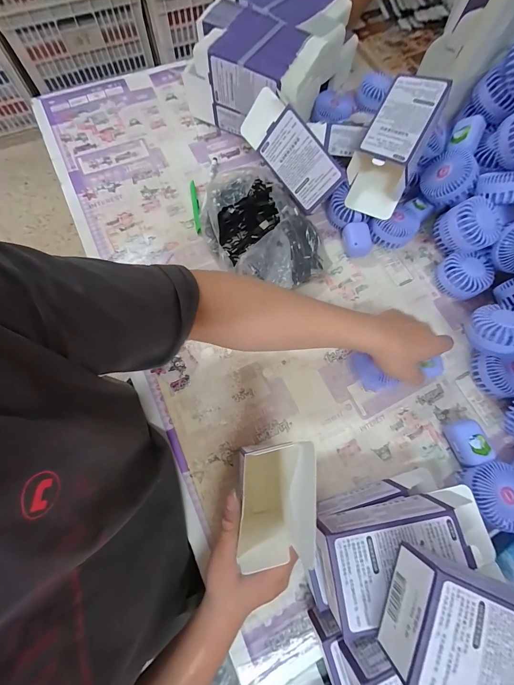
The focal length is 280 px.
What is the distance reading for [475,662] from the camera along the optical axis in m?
0.202

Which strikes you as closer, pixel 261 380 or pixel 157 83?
pixel 261 380

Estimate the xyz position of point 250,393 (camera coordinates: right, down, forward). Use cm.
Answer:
(-0.9, 7.2, 40.1)

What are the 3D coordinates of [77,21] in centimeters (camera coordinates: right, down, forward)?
(-77.9, -139.6, 122.7)

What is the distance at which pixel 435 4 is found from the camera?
701mm

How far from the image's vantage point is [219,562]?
263 millimetres

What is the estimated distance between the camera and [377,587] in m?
0.255

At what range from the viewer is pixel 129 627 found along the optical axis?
241 millimetres

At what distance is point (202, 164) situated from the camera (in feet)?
1.744

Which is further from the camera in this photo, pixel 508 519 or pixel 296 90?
pixel 296 90

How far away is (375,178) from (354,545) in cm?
50.4

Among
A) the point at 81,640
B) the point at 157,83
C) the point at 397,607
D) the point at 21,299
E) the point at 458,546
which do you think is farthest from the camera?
the point at 157,83

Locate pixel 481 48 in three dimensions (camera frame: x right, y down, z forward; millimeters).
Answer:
(324, -423, 405)

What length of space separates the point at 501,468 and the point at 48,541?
0.458 metres

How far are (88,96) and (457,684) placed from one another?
95.5cm

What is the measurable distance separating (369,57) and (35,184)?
1480mm

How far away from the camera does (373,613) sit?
24.9 centimetres

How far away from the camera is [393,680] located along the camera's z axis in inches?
9.15

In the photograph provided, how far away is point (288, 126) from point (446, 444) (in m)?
0.510

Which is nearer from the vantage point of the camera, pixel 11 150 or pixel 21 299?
pixel 21 299

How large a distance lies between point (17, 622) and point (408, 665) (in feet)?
0.845

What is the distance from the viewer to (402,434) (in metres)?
0.389

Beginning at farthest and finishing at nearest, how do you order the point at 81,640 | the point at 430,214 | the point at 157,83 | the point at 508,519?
the point at 157,83 > the point at 430,214 > the point at 508,519 > the point at 81,640
